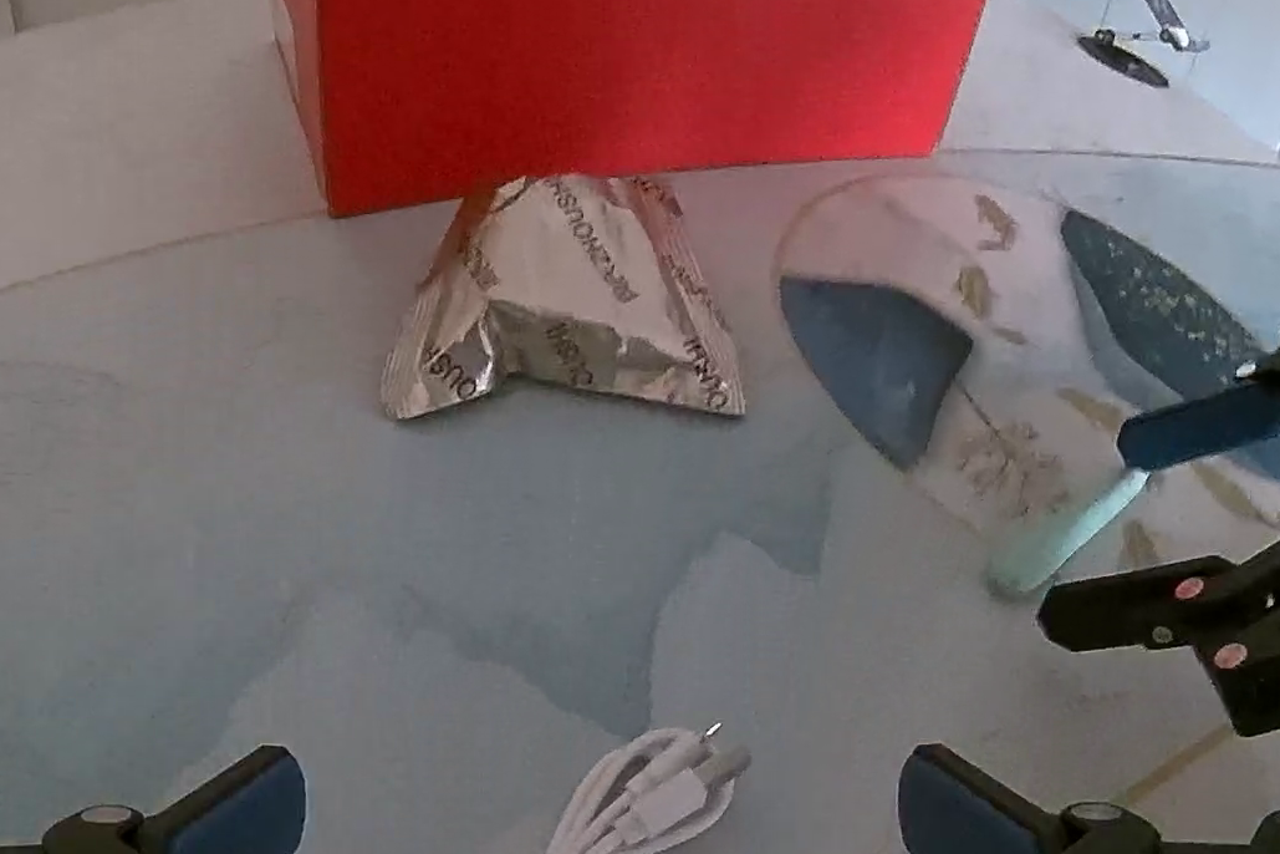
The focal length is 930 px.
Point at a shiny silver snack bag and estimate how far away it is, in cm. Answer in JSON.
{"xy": [569, 300], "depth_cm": 24.9}
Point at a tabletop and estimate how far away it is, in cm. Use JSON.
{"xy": [115, 513], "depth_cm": 22.5}
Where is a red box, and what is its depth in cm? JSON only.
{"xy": [626, 57], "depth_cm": 30.4}
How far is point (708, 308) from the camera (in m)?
0.277
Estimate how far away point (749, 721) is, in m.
0.206
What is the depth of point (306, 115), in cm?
33.5
